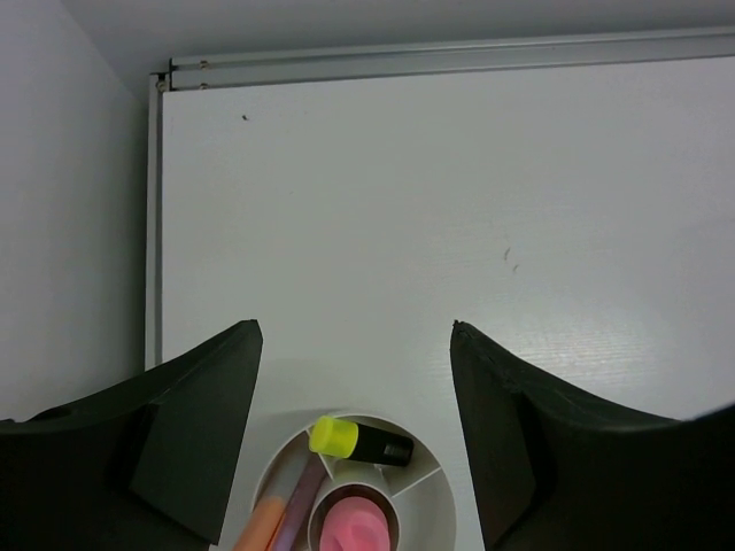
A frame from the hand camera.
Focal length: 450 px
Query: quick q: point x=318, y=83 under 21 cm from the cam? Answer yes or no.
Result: no
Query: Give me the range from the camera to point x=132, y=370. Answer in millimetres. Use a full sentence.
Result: From the lens, point x=132, y=370 is about 522 mm away.
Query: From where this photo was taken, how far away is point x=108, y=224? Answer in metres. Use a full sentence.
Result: The depth of point x=108, y=224 is 0.509 m.
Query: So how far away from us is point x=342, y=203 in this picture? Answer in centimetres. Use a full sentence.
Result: Point x=342, y=203 is at a depth of 46.9 cm.
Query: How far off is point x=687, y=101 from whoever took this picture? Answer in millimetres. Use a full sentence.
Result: Relative to the camera, point x=687, y=101 sits at a depth of 511 mm.
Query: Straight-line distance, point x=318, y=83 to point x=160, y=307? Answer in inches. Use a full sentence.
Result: A string stretched from point x=318, y=83 to point x=160, y=307 would measure 11.6 in.
